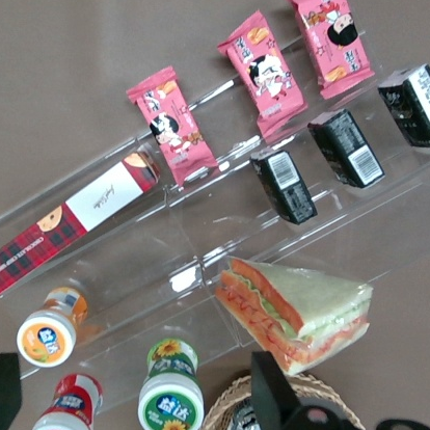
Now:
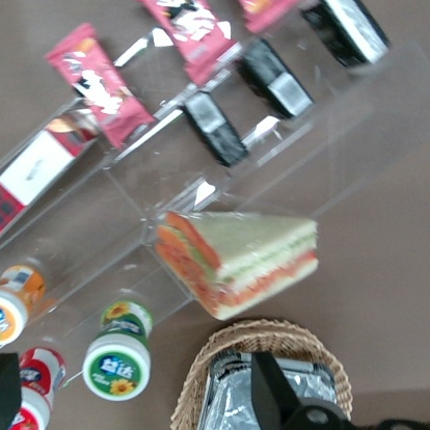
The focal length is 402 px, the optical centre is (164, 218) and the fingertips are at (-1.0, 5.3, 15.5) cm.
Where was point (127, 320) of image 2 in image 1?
[180, 359]
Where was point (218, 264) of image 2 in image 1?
[300, 322]
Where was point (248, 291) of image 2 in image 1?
[319, 350]
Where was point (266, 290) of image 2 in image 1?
[330, 350]
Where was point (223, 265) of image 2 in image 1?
[305, 324]
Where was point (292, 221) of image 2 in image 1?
[353, 285]
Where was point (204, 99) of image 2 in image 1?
[283, 157]
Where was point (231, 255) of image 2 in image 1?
[310, 314]
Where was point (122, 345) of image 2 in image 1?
[181, 386]
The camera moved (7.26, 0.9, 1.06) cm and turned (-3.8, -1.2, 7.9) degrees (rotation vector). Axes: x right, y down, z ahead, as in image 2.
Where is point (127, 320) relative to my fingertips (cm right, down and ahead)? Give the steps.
In image 1: (180, 359)
Lens distortion: small
Without the rotation = (180, 359) rotated by (3.8, 1.2, -7.9) degrees = (205, 326)
Disparity in x = 205 - 127 = 78 px
Pixels from centre = 205 - 164 = 41 px
Depth = (focal length * move right - pixels from centre * move ahead) / disparity = (402 * 7.26 - 41 * 1.06) / 78 = (2918.52 - 43.46) / 78 = 2875.06 / 78 = 36.9 cm
Right of the camera = (x - centre x) * depth / focal length = (127 - 164) * 36.9 / 402 = -3.4 cm
Down from the camera = (y - centre y) * depth / focal length = (320 - 218) * 36.9 / 402 = 9.4 cm
From the fingertips = (right, down, depth) - fingertips = (-3.4, 9.4, 36.9) - (-1.0, 5.3, 15.5) = (-2.4, 4.1, 21.4) cm
Would closing now pinch that exact spot? no
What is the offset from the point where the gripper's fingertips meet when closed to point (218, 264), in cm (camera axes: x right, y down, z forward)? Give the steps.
In image 1: (300, 322)
Lens distortion: small
Without the rotation = (300, 322) rotated by (3.8, 1.2, -7.9) degrees = (319, 275)
Disparity in x = 319 - 218 = 101 px
Pixels from centre = 319 - 164 = 155 px
Depth = (focal length * move right - pixels from centre * move ahead) / disparity = (402 * 7.26 - 155 * 1.06) / 101 = (2918.52 - 164.3) / 101 = 2754.22 / 101 = 27.3 cm
Right of the camera = (x - centre x) * depth / focal length = (218 - 164) * 27.3 / 402 = 3.7 cm
Down from the camera = (y - centre y) * depth / focal length = (264 - 218) * 27.3 / 402 = 3.1 cm
From the fingertips = (right, down, depth) - fingertips = (3.7, 3.1, 27.3) - (-1.0, 5.3, 15.5) = (4.7, -2.2, 11.8) cm
Would closing now pinch that exact spot? no
